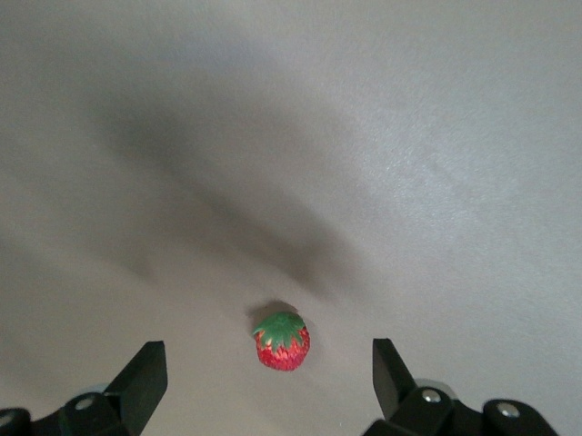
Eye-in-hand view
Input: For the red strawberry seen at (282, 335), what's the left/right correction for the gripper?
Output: right 5 mm
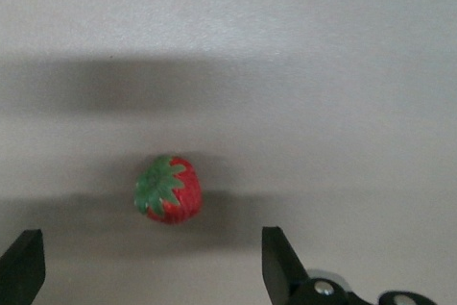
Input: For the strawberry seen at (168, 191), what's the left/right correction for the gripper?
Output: right 6 mm
